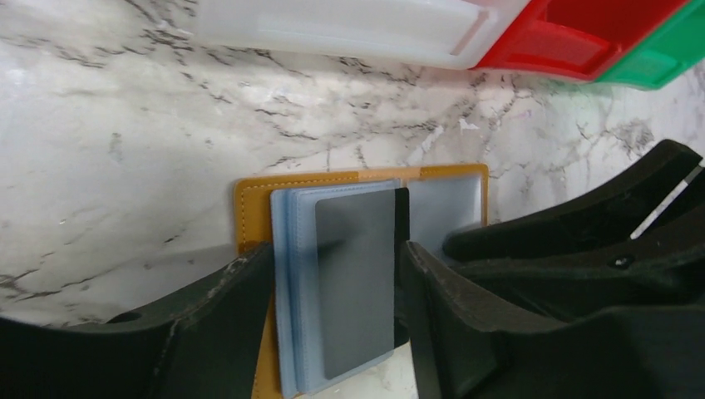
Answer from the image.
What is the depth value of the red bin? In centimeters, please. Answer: 18.1 centimetres.
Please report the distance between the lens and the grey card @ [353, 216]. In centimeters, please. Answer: 17.1 centimetres.
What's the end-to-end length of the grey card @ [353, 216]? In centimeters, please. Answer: 8.8 centimetres.
